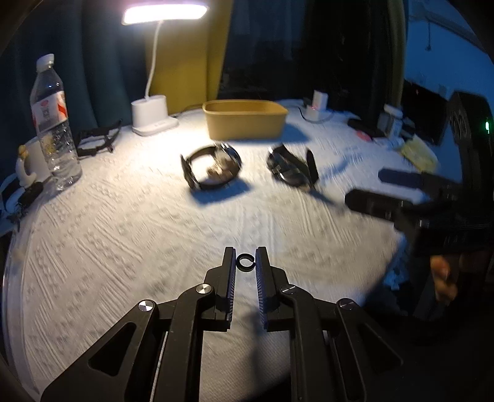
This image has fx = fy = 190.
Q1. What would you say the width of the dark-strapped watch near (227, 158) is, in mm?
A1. 70 mm

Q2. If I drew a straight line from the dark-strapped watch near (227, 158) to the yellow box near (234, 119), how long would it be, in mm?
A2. 110 mm

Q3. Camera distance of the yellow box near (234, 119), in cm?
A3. 30 cm

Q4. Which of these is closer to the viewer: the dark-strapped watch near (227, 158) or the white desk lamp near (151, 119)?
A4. The dark-strapped watch

